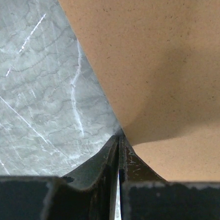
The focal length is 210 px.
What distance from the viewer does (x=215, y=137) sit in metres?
0.122

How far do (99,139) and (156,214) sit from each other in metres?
0.126

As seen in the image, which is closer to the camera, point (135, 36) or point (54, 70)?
point (135, 36)

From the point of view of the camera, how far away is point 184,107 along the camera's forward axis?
116 millimetres

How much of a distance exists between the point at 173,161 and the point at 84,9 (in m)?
0.110

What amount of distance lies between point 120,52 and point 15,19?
0.180ft

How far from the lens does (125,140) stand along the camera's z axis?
0.424 ft

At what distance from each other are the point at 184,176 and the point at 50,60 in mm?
120

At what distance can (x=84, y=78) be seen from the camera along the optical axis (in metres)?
0.124

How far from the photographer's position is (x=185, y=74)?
103mm

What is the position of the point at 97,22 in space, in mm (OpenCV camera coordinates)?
(-5, -40, 99)

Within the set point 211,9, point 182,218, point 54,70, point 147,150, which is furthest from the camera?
point 147,150

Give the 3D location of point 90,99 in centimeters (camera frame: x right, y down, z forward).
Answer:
(-1.2, -0.6, 13.3)

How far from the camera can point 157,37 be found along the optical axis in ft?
0.314

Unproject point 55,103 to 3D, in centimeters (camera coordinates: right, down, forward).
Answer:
(-3.5, -0.4, 14.2)

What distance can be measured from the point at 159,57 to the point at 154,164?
0.275 ft

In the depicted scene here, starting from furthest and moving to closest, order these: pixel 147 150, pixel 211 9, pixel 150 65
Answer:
pixel 147 150 → pixel 150 65 → pixel 211 9

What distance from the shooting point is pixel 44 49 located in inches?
4.66

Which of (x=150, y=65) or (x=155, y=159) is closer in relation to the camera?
(x=150, y=65)

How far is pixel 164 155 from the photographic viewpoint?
0.144 metres

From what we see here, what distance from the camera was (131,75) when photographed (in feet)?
0.367

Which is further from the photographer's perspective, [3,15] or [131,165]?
[3,15]

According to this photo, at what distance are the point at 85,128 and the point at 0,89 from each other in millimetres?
60
